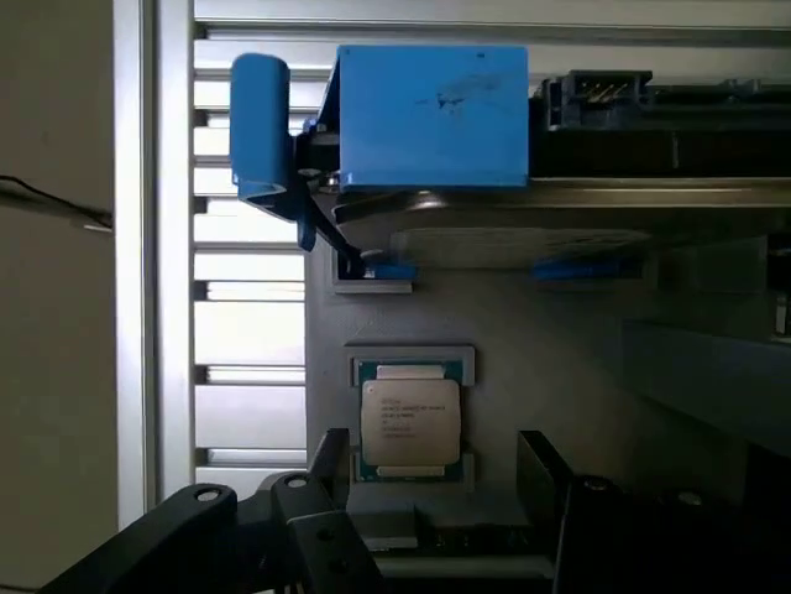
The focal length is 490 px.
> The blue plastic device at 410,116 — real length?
Roughly 1.2 inches
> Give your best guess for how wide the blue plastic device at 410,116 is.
Roughly 0.8 inches
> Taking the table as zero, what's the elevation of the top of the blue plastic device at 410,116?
Roughly 6.3 inches
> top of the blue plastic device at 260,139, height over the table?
Roughly 6.5 inches
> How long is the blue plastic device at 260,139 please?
Roughly 0.7 inches
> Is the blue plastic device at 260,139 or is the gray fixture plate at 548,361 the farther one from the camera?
The gray fixture plate
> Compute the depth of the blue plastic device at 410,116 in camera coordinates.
Roughly 2.5 inches
